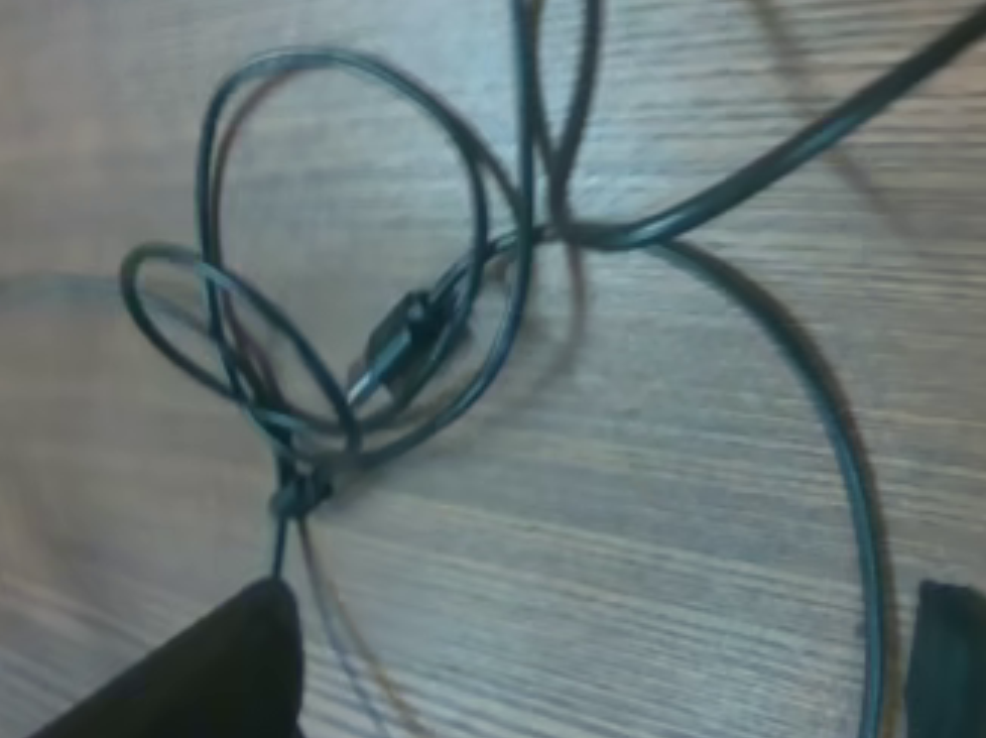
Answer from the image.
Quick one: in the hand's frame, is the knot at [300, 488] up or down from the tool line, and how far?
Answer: Move 8.6 cm down.
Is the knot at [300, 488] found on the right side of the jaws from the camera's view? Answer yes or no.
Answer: no
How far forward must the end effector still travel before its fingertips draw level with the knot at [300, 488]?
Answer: 13.6 cm along the approach axis.
